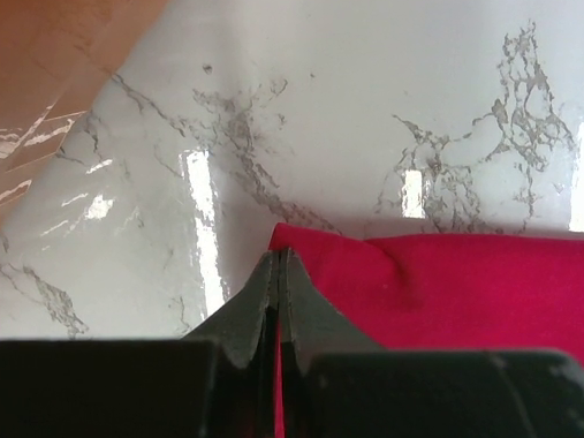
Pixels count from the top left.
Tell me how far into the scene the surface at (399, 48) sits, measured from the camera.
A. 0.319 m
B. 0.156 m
B
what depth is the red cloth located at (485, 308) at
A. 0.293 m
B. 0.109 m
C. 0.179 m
C
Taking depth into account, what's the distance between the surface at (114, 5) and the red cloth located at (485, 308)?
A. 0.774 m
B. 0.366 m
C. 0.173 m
C
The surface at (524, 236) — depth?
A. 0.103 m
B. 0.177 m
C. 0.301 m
B
